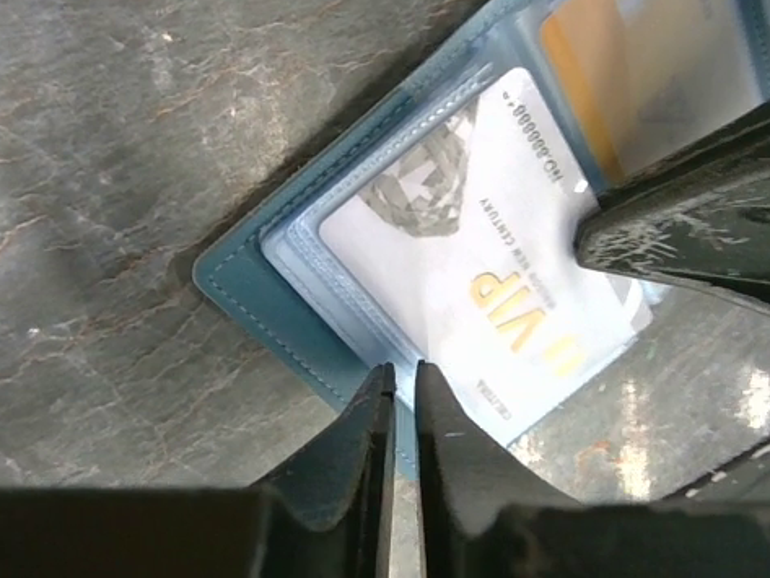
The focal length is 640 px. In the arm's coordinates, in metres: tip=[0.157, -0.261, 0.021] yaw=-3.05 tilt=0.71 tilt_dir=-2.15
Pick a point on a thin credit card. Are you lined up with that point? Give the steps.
Thin credit card: at (455, 240)
Going straight down, the gripper lands at: (379, 363)
Gap right in the image ≈ 0.012 m
Gap up in the image ≈ 0.034 m
Image right, in the arm's axes = (cos(yaw), sin(yaw)) = (cos(-3.05), sin(-3.05)) = (-0.996, -0.091)
Image up, in the arm's axes = (-sin(yaw), cos(yaw)) = (0.091, -0.996)
Move = gap right × image right + gap up × image up = 0.012 × (-0.996, -0.091) + 0.034 × (0.091, -0.996) = (-0.009, -0.035) m
Goal = tip + move = (0.157, -0.261) + (-0.009, -0.035) = (0.148, -0.296) m
Length of the move = √((-0.009)² + (-0.035)²) = 0.036 m
Lined up (within 0.02 m)? 0.036 ≥ 0.02, so no
